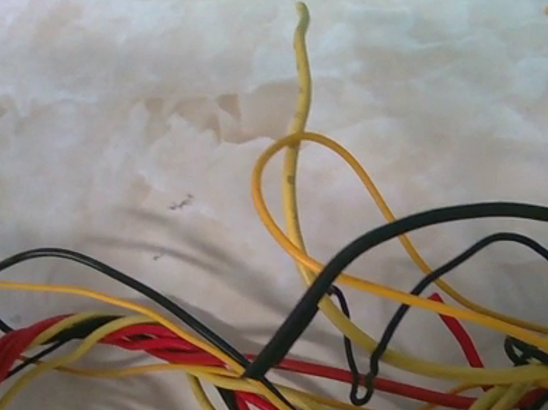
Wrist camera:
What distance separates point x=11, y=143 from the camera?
273 millimetres
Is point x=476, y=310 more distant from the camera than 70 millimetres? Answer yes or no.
yes
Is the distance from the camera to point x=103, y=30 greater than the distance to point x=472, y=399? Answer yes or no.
yes
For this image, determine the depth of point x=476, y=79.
173 millimetres
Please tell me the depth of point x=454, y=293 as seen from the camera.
151 millimetres
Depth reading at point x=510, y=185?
156 millimetres
